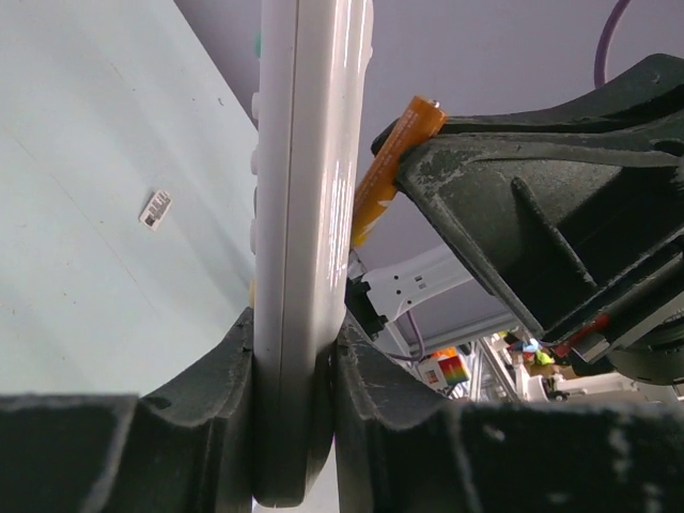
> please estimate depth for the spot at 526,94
It's about 742 millimeters away.
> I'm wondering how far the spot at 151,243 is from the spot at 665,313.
Estimated: 492 millimeters.
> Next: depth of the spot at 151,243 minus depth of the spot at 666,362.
Roughly 310 millimeters farther from the camera.
